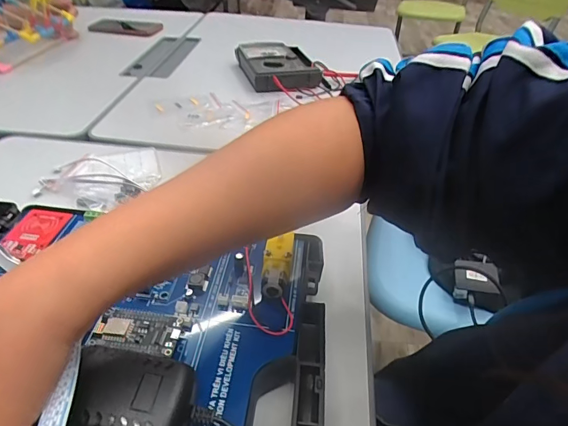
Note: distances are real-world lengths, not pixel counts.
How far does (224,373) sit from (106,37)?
83.1cm

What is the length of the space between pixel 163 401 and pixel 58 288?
0.096m

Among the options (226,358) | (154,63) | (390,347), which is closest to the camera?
(226,358)

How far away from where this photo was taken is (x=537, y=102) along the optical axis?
0.198m

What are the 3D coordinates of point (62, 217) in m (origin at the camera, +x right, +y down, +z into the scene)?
(-0.206, 0.004, 0.379)

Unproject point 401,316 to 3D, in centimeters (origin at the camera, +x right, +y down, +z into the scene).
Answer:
(20.3, 18.0, 70.8)

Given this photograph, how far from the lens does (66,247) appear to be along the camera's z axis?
18.2 centimetres

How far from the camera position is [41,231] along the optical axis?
0.363 metres

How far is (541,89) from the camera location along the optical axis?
20.4 centimetres

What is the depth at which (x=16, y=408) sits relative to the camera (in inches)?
6.79

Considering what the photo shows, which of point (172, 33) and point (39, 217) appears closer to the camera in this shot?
point (39, 217)

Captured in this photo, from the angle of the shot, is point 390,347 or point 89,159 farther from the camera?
point 390,347

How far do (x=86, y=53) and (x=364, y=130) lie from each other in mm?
799

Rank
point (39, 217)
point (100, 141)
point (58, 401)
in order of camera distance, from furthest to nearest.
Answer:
point (100, 141), point (39, 217), point (58, 401)

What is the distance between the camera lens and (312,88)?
0.691 m

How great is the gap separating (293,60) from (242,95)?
11.9 centimetres

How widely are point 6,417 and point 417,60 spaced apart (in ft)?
0.885

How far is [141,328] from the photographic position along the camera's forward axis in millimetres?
282

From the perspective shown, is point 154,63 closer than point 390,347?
Yes

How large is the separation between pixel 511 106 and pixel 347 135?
0.292ft

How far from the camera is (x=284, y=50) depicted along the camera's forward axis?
2.446 ft

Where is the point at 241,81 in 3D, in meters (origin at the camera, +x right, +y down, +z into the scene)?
(-0.075, -0.233, 0.722)

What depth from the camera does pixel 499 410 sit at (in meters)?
0.222
